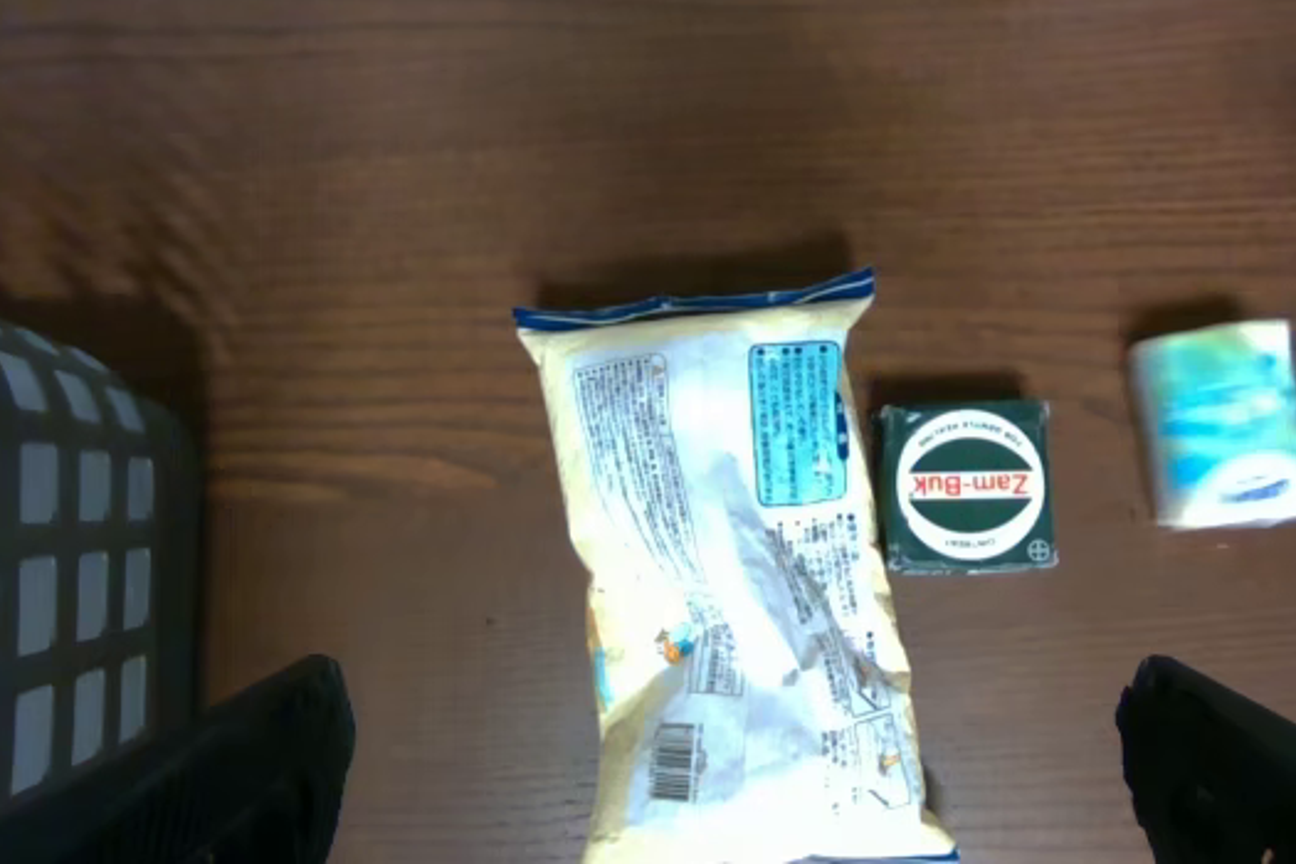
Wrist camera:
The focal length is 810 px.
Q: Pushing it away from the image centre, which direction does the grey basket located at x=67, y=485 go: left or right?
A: left
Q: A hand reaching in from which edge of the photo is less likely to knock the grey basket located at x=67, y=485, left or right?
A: right
